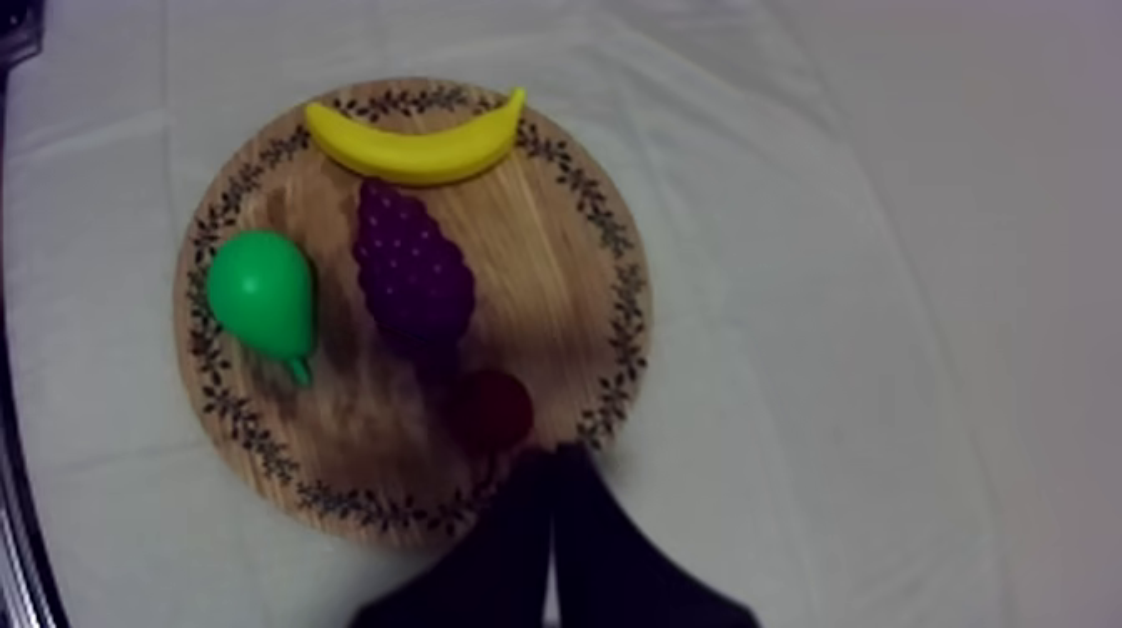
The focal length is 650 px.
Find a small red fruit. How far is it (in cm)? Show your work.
Position in the image: (488, 418)
Edge pixels: (448, 411), (531, 411)
Size in pixels = 531 − 448 = 83 px
Physical size ≈ 4.6 cm
Distance from the camera = focal length × physical size / size in pixels = 650 × 4.6 / 83 = 36.0 cm
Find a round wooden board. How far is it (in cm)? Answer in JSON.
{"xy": [336, 445], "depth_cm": 35.5}
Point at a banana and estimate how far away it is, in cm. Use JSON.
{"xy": [438, 157], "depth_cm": 38.3}
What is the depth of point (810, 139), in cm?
49.1
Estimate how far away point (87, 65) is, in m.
0.37
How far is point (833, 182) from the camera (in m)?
0.49
